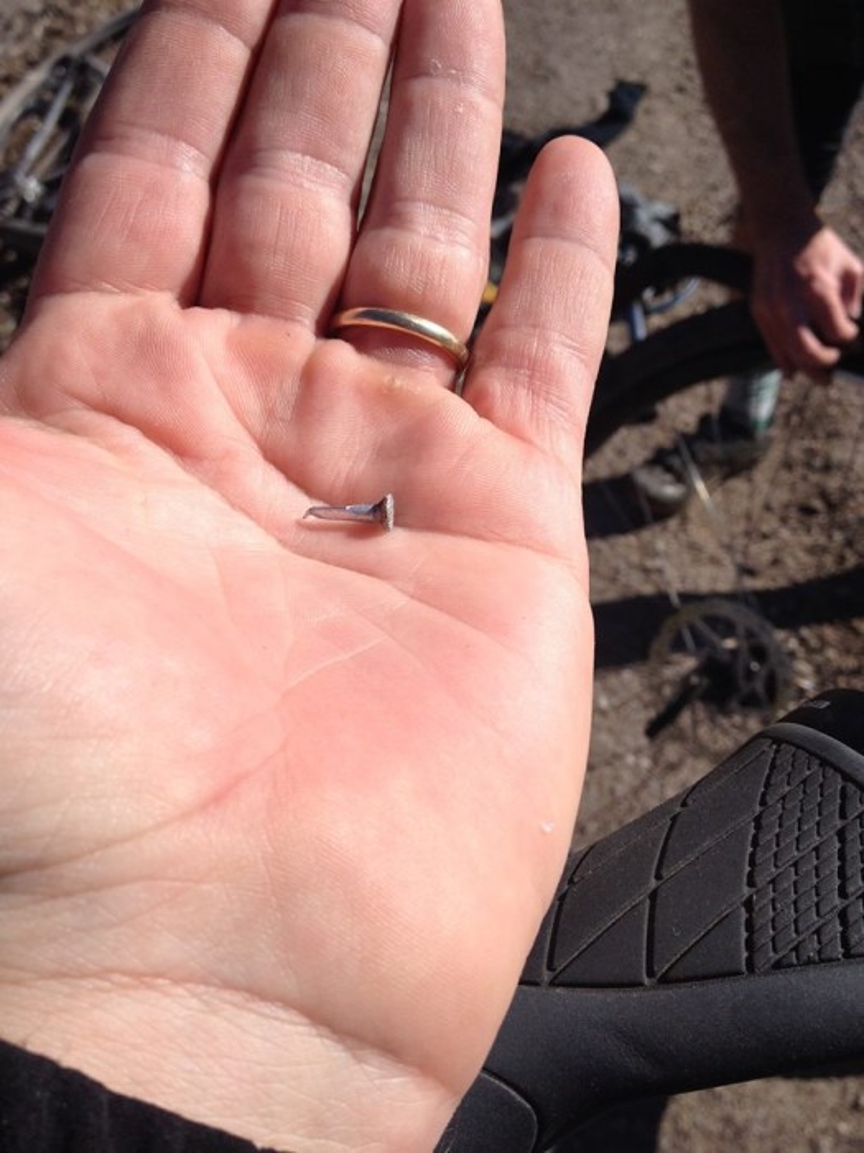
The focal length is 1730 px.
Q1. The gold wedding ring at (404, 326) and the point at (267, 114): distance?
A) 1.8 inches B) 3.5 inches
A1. A)

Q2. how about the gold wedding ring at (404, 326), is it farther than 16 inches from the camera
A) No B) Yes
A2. A)

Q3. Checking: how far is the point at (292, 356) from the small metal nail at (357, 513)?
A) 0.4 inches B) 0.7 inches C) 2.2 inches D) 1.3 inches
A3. D)

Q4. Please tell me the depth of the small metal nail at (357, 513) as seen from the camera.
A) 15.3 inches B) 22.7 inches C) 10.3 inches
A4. C)

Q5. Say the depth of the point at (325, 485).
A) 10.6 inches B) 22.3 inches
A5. A)

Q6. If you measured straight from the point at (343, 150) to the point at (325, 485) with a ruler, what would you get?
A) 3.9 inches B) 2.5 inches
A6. B)

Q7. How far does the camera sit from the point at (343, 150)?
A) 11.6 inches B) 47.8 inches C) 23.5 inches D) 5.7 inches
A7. A)

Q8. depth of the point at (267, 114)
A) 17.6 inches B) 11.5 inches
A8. B)

